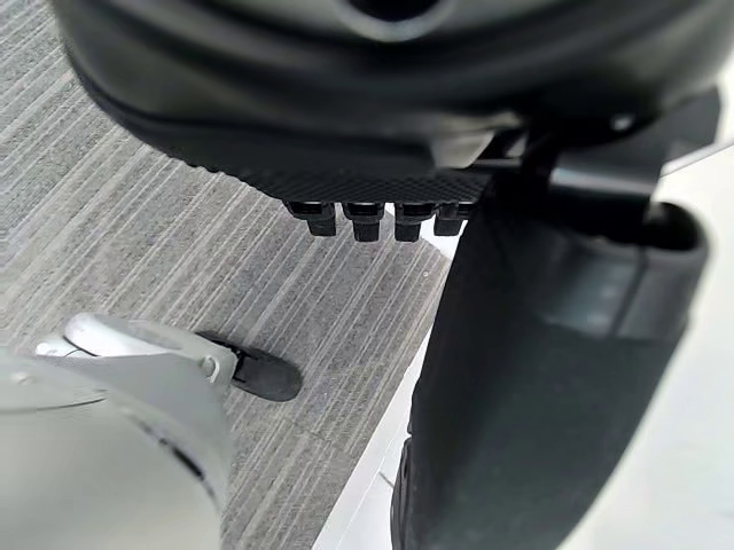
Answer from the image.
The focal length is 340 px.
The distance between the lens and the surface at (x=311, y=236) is 0.635 m.
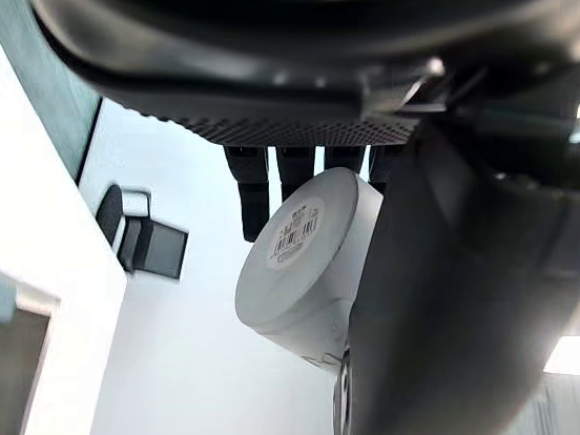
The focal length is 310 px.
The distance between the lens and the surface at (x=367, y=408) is 0.062 m.
